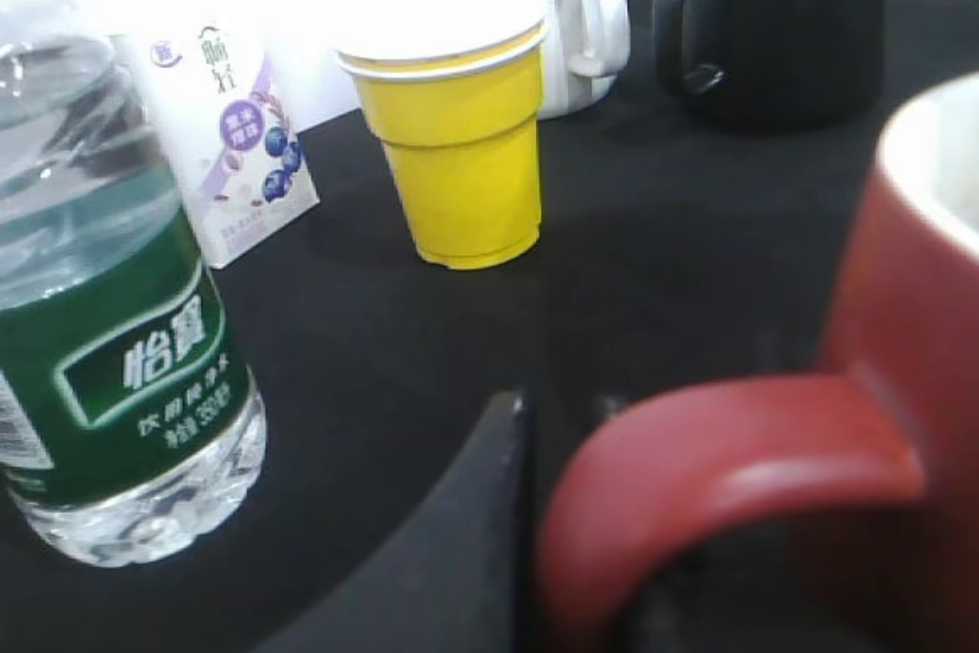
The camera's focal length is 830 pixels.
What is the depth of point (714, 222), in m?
0.300
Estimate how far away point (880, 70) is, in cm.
36.7
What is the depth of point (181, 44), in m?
0.287
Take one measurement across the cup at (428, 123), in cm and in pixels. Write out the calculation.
Actual size ≈ 5.5 cm
Opposite edges: (369, 123), (535, 123)
Size in the image = 535 - 369 = 166 px
